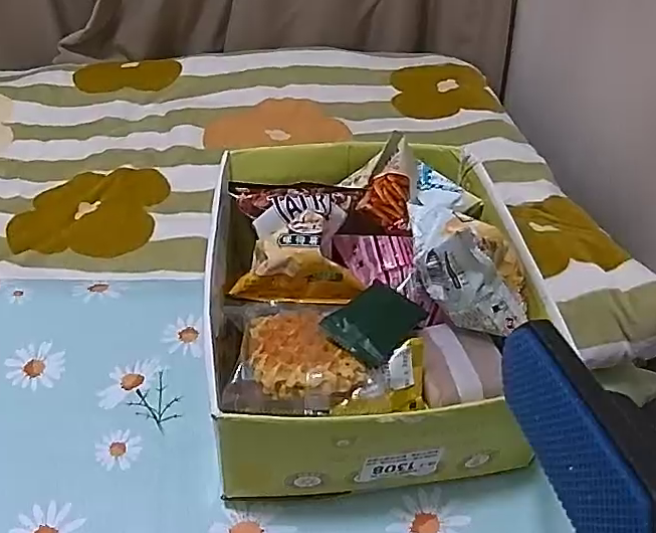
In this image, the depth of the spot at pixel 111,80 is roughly 1.39 metres.
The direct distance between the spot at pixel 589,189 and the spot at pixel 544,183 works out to 0.37 metres.
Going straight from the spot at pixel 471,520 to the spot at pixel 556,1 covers 1.38 metres.
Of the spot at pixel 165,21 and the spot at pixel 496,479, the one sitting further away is the spot at pixel 165,21.
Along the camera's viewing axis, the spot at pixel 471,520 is 0.47 metres out.
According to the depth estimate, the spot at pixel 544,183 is 1.11 metres from the camera.
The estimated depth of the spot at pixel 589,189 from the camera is 1.40 metres.
